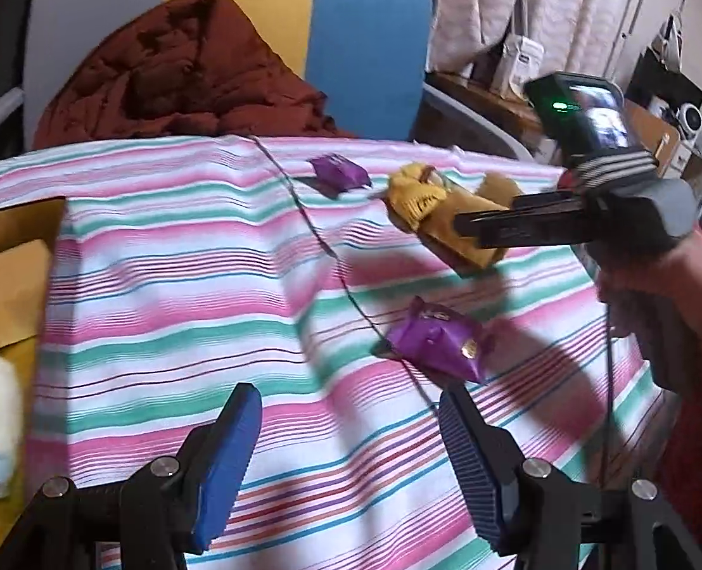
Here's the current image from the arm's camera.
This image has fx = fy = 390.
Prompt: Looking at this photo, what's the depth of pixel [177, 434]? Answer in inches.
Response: Around 6.7 in.

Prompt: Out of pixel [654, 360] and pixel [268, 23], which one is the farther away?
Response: Pixel [268, 23].

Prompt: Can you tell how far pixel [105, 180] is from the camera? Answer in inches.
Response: Around 13.1 in.

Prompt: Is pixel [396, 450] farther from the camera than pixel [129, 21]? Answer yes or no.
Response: No.

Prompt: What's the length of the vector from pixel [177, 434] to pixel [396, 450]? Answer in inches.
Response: Around 4.5 in.

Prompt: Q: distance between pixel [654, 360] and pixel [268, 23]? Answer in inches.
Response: Around 39.4 in.

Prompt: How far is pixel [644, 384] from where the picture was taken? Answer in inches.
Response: Around 10.3 in.

